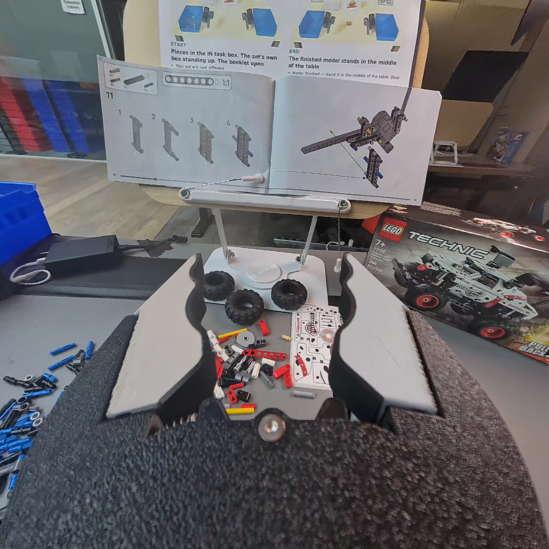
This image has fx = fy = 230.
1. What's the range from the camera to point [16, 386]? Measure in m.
0.25
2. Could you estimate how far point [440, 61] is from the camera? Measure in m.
2.81
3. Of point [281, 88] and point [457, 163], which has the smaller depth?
point [281, 88]
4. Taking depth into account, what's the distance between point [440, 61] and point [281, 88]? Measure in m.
3.96
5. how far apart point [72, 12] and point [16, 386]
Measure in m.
4.30
